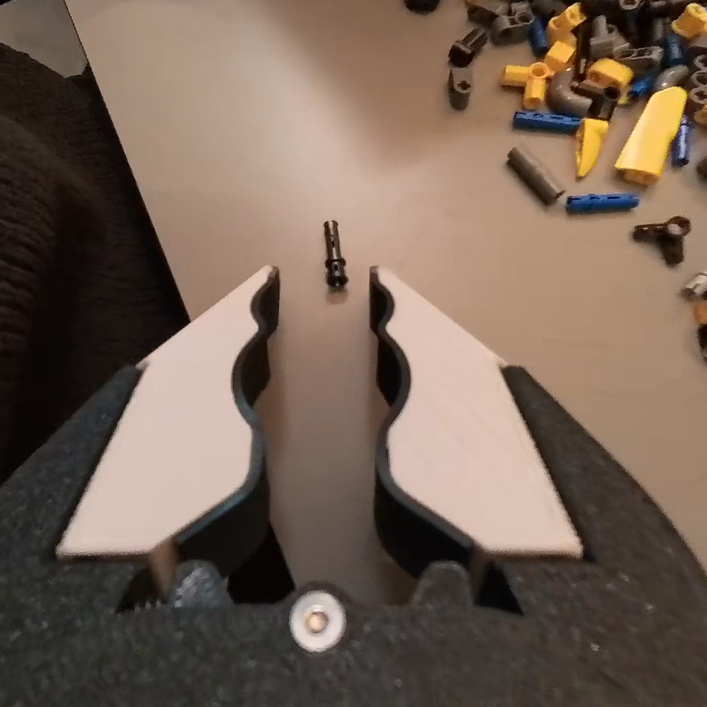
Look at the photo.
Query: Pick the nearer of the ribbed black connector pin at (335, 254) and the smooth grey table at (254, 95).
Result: The ribbed black connector pin
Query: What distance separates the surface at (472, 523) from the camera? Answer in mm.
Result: 69 mm
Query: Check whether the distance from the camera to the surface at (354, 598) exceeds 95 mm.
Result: Yes
